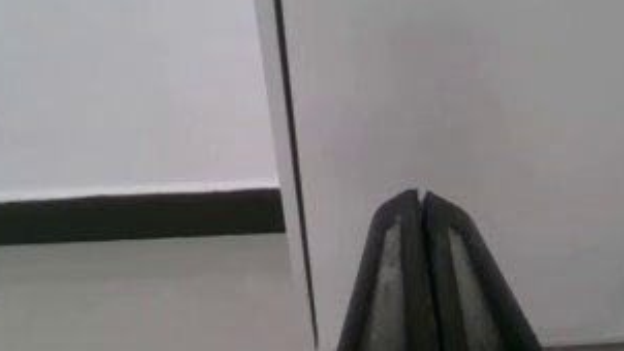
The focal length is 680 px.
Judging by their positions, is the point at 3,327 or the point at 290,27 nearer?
the point at 290,27

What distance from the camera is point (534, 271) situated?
403mm

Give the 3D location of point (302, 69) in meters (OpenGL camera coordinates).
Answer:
(-0.004, 0.046, -0.301)

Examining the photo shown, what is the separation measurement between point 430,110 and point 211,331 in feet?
1.245

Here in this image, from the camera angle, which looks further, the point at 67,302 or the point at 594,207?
the point at 67,302

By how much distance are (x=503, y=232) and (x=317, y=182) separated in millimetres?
114

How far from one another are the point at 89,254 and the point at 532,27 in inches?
20.68

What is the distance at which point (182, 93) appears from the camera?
588mm

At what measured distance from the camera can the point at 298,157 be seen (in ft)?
1.100

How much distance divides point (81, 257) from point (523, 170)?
0.486 meters

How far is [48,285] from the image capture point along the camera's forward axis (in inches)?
26.06

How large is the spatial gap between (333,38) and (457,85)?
0.062 m

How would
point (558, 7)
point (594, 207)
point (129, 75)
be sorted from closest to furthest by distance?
point (558, 7) → point (594, 207) → point (129, 75)

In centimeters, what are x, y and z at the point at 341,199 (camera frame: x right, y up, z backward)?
(1.5, -1.3, -35.6)

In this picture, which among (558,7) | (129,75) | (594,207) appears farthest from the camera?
(129,75)

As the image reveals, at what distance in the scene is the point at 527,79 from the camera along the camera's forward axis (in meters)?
0.307

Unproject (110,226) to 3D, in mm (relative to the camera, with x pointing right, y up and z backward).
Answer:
(-198, -51, -672)

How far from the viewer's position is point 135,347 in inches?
24.14

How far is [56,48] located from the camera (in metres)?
0.563

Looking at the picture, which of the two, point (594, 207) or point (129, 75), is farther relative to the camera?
point (129, 75)

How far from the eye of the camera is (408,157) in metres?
0.337

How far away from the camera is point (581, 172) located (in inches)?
13.63

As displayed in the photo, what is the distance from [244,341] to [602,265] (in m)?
0.336
